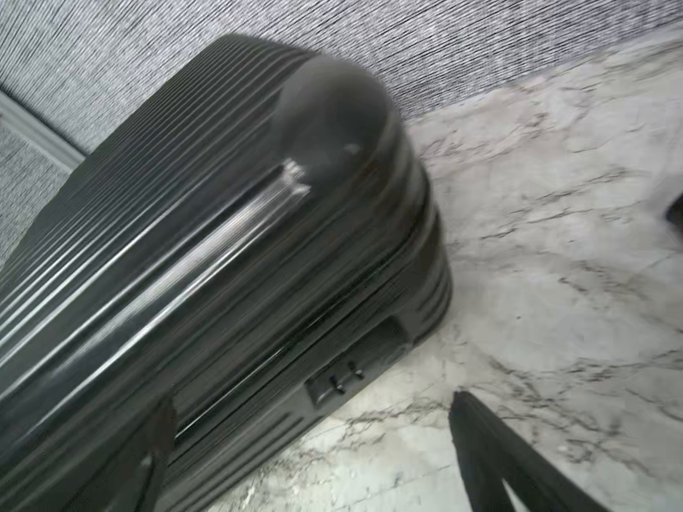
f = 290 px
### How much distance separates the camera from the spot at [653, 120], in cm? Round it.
Roughly 29 centimeters.

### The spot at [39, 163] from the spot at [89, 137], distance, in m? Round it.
About 0.13 meters apart.

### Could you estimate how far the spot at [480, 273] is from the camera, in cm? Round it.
Looks like 28 centimeters.

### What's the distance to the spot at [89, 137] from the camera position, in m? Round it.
Roughly 0.66 meters.

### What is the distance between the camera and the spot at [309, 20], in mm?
It's 404 millimeters away.

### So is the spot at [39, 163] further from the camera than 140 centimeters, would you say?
No.

